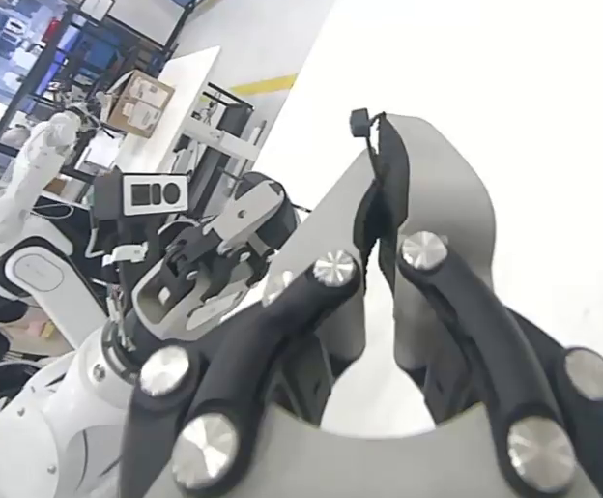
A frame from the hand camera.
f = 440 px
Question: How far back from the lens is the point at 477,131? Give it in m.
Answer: About 0.359 metres from the camera.

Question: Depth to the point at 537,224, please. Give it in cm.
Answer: About 29.0 centimetres.

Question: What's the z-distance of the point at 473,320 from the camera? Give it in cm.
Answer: Its depth is about 7.5 centimetres.

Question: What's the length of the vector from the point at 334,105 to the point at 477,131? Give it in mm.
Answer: Roughly 270 millimetres in a straight line.

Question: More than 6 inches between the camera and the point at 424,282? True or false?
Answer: False

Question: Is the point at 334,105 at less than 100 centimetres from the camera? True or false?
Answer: True

